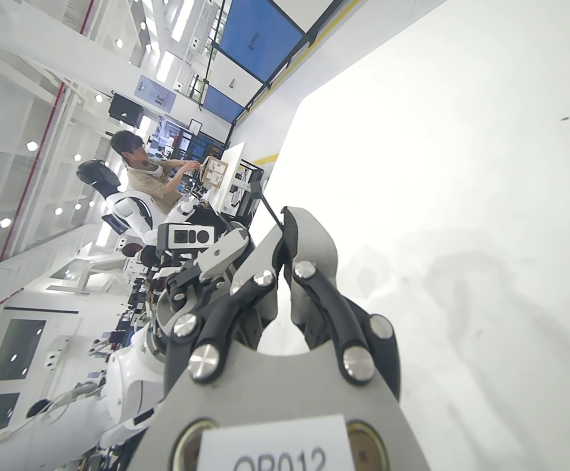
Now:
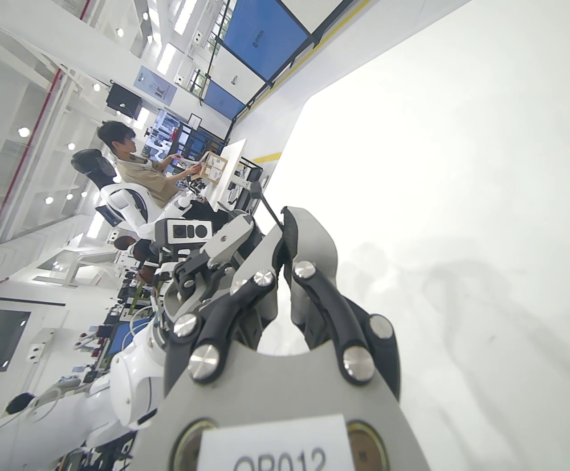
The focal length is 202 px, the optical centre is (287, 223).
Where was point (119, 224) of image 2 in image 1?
[125, 231]
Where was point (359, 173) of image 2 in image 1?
[352, 172]
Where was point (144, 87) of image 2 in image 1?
[145, 95]
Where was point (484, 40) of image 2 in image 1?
[468, 33]
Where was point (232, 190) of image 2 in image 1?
[235, 193]
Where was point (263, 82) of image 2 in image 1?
[261, 84]
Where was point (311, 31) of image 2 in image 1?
[305, 30]
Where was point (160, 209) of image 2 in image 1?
[164, 215]
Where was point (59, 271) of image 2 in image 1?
[71, 280]
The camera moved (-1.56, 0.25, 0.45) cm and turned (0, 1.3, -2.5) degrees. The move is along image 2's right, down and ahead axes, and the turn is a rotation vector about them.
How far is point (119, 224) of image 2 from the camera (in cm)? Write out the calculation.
In image 1: (125, 231)
Lens distortion: small
With the camera's turn undone = (125, 231) rotated by (0, -1.3, 2.5) degrees = (117, 224)
Disparity in x = 117 - 119 = -2 px, too small to triangulate
Estimated depth ≈ 149.3 cm
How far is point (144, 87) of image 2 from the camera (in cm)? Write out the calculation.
In image 1: (145, 95)
Lens distortion: small
With the camera's turn undone = (145, 95) rotated by (0, -1.3, 2.5) degrees = (144, 87)
Disparity in x = 144 - 144 = 0 px, too small to triangulate
Estimated depth ≈ 361.1 cm
